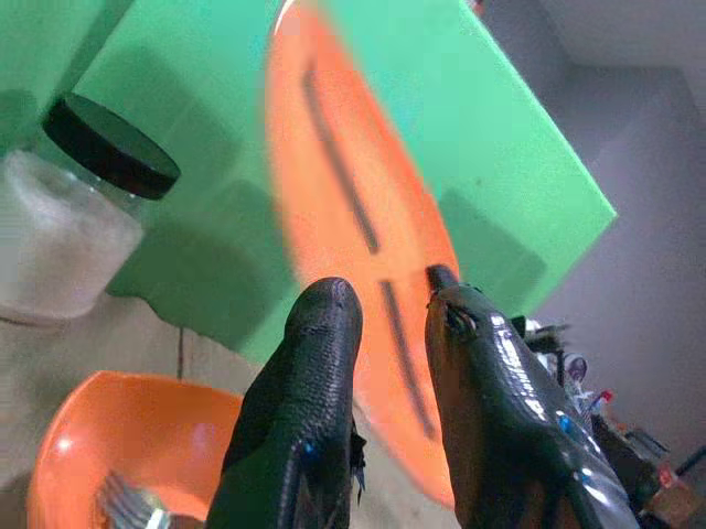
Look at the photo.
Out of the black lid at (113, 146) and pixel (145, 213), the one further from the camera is pixel (145, 213).
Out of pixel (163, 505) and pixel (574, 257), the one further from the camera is pixel (574, 257).
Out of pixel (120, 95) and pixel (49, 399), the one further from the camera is pixel (120, 95).
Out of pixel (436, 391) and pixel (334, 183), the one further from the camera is pixel (334, 183).
